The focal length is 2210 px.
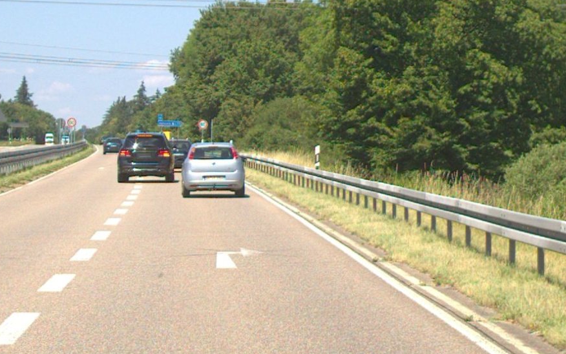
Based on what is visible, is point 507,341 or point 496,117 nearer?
point 507,341

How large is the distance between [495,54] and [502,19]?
1.65m

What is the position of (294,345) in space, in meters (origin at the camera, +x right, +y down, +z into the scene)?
(0.08, 1.25, 16.51)

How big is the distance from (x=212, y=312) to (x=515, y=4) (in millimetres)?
59255

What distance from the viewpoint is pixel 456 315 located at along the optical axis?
1922 centimetres

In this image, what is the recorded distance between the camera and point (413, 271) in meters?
25.6

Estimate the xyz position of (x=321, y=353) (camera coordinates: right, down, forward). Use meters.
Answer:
(0.27, 1.26, 15.95)

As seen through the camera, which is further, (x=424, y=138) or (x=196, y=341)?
(x=424, y=138)

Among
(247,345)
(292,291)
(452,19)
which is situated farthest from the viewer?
(452,19)

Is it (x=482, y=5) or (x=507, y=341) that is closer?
(x=507, y=341)

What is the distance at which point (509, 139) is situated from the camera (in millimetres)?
77660

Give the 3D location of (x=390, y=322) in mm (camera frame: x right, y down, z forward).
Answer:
(898, 1210, 18564)

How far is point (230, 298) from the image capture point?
2132cm

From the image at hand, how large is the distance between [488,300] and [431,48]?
5729cm

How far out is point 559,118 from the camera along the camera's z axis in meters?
79.2

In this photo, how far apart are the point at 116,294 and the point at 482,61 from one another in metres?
56.8

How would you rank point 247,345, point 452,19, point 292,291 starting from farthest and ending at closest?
point 452,19 → point 292,291 → point 247,345

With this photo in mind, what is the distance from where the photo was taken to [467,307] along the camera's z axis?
19813mm

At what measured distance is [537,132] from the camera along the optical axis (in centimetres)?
7909

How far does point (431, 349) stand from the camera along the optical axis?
16.2 metres

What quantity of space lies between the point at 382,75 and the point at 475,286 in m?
56.7

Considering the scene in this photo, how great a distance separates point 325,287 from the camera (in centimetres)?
2297

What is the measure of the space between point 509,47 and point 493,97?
1.94 m
